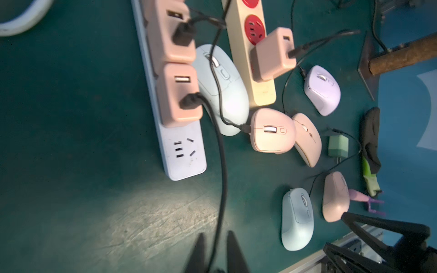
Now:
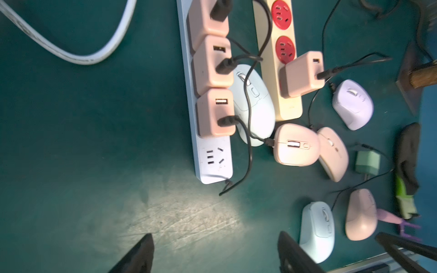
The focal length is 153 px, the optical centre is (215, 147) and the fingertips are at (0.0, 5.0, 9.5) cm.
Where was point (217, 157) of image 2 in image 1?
[187, 150]
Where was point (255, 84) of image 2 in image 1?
[225, 65]
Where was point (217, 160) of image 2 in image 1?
[187, 153]
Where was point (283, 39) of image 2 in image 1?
[251, 18]
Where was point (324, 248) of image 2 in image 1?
[305, 233]
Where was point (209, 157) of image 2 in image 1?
[177, 149]
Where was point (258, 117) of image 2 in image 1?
[230, 103]
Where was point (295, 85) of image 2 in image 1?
[267, 66]
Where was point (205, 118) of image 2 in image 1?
[165, 101]
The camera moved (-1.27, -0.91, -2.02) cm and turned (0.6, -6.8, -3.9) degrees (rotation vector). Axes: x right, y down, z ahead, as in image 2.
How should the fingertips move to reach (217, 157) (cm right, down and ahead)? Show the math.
Match in image 1: (187, 150)
Lens distortion: small
With the camera's turn undone = (187, 150) rotated by (-0.6, 6.8, 3.9) degrees = (205, 150)
Parallax in x = 205 − 217 = -12 px
Pixels from centre = 205 − 215 = -10 px
Depth = (focal length × move right − pixels from centre × move ahead) / parallax = (153 × (-1.27) − (-10) × (-2.02)) / (-12) = (-194.31 − 20.2) / (-12) = -214.51 / (-12) = 17.9 cm
Right of the camera = (x − centre x) × depth / focal length = (217 − 215) × 17.9 / 153 = 0.2 cm
Down from the camera = (y − centre y) × depth / focal length = (157 − 147) × 17.9 / 153 = 1.2 cm
From the fingertips = (right, down, depth) − fingertips = (0.2, 1.2, 17.9) − (0.0, 5.0, 9.5) = (0.2, -3.8, 8.4) cm
Would closing now pinch that exact spot? no
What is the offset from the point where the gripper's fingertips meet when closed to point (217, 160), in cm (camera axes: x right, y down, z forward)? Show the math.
Match in image 1: (187, 153)
Lens distortion: small
With the camera's turn undone = (187, 153) rotated by (-0.6, 6.8, 3.9) degrees = (205, 153)
Parallax in x = 205 − 217 = -12 px
Pixels from centre = 205 − 215 = -10 px
Depth = (focal length × move right − pixels from centre × move ahead) / parallax = (153 × (-1.27) − (-10) × (-2.02)) / (-12) = (-194.31 − 20.2) / (-12) = -214.51 / (-12) = 17.9 cm
Right of the camera = (x − centre x) × depth / focal length = (217 − 215) × 17.9 / 153 = 0.2 cm
Down from the camera = (y − centre y) × depth / focal length = (160 − 147) × 17.9 / 153 = 1.5 cm
From the fingertips = (right, down, depth) − fingertips = (0.2, 1.5, 17.9) − (0.0, 5.0, 9.5) = (0.2, -3.5, 8.4) cm
Would closing now pinch that exact spot? no
